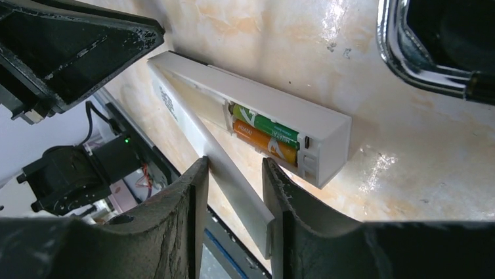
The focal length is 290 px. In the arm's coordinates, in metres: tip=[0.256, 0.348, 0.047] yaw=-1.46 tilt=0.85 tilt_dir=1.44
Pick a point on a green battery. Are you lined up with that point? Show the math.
Green battery: pixel (283, 133)
Going straight down, the gripper lands at: (236, 162)
Error right in the picture ≈ 0.020 m
Error up in the picture ≈ 0.027 m
Picture right, in the arm's axes = (cos(yaw), sin(yaw)) = (cos(-1.46), sin(-1.46)) = (0.111, -0.994)
Picture up, in the arm's axes = (-sin(yaw), cos(yaw)) = (0.994, 0.111)
Move = error right * picture right + error up * picture up = 0.020 * (0.111, -0.994) + 0.027 * (0.994, 0.111) = (0.029, -0.017) m
Target = tip + move = (0.256, 0.348) + (0.029, -0.017) = (0.285, 0.331) m
Distance to move = sqrt(0.029^2 + (-0.017)^2) = 0.034 m
Lined up (within 0.02 m)? 0.034 >= 0.02, so no
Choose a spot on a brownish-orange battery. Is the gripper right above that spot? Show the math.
Brownish-orange battery: pixel (250, 134)
Going straight down, the gripper lands at: (236, 162)
Error right in the picture ≈ -0.001 m
Error up in the picture ≈ 0.013 m
Picture right, in the arm's axes = (cos(yaw), sin(yaw)) = (cos(-1.46), sin(-1.46)) = (0.111, -0.994)
Picture up, in the arm's axes = (-sin(yaw), cos(yaw)) = (0.994, 0.111)
Move = error right * picture right + error up * picture up = -0.001 * (0.111, -0.994) + 0.013 * (0.994, 0.111) = (0.013, 0.002) m
Target = tip + move = (0.256, 0.348) + (0.013, 0.002) = (0.269, 0.350) m
Distance to move = sqrt(0.013^2 + 0.002^2) = 0.013 m
Lined up (within 0.02 m)? 0.013 < 0.02, so yes
